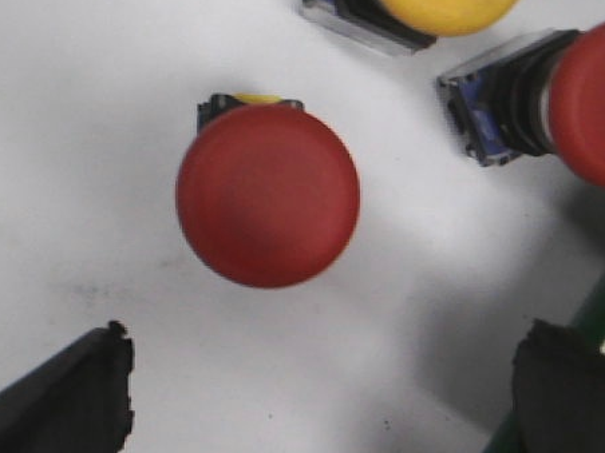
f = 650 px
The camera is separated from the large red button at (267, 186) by 13 cm.
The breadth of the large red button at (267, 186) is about 4 cm.
